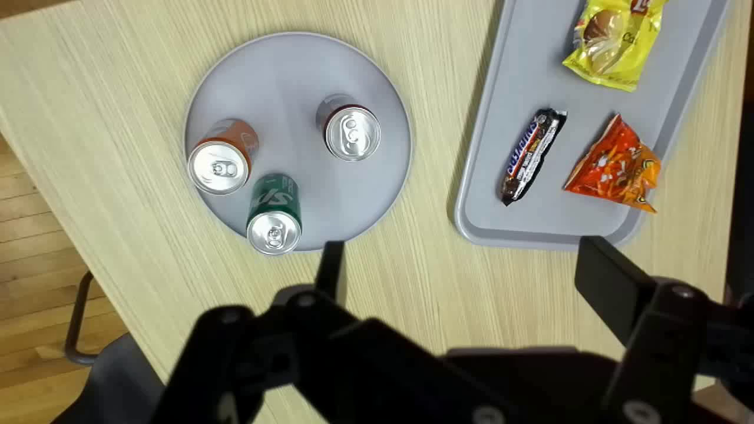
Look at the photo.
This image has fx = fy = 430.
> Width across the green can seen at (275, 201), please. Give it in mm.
50
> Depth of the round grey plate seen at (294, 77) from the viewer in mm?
486
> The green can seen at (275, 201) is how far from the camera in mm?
448
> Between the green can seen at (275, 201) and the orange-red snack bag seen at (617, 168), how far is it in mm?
440
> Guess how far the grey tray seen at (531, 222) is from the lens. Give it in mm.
624
